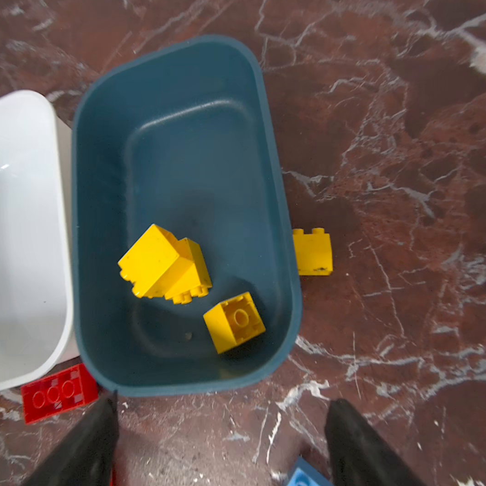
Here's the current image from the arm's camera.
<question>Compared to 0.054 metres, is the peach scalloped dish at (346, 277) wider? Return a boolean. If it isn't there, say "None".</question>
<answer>None</answer>
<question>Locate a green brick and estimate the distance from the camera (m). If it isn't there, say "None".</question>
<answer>None</answer>
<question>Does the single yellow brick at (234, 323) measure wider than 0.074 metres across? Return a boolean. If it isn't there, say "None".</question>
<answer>false</answer>
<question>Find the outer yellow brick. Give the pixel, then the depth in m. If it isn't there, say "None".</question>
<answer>(312, 251), 0.226 metres</answer>
